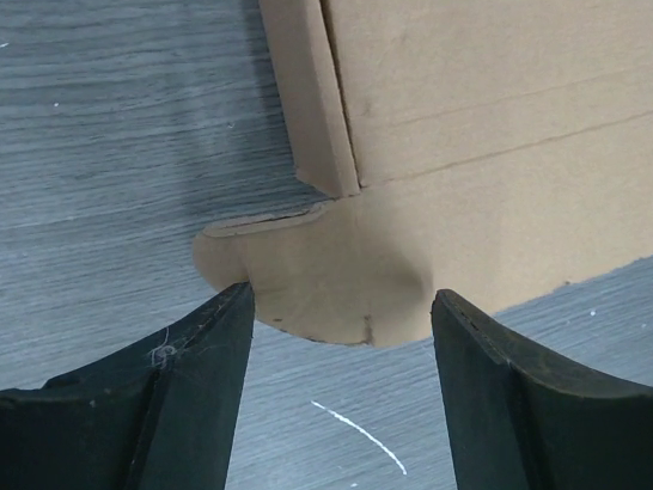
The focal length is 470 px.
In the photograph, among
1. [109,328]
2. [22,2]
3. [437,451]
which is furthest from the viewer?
[437,451]

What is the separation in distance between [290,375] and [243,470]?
5.2cm

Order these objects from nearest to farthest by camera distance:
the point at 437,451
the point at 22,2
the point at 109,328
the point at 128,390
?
the point at 128,390 < the point at 22,2 < the point at 109,328 < the point at 437,451

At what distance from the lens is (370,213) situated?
5.55 inches

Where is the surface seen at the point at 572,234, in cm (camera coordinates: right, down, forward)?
(8.9, -0.4, 16.6)

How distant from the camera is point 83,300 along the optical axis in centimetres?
18.0

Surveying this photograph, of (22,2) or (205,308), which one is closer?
(205,308)

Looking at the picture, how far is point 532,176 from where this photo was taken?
153mm

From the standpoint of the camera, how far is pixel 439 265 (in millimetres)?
153

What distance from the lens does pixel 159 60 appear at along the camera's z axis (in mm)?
166

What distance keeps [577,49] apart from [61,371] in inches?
8.58

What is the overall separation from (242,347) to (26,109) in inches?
4.28

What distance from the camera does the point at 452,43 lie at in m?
0.132

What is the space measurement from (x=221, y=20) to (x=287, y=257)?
9.1cm

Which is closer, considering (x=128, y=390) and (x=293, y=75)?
(x=128, y=390)

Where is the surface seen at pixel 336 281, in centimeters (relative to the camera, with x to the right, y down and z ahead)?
(0.3, 1.2, 14.9)

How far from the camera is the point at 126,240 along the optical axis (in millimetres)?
179

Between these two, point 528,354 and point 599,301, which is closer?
point 528,354

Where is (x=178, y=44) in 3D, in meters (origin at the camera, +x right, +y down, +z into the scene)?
(-0.052, -0.071, 0.166)

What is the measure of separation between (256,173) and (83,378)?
0.121 meters

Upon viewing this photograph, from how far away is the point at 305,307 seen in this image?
0.153m

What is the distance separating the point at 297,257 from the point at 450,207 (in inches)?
2.00

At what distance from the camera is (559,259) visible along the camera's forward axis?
16.7cm
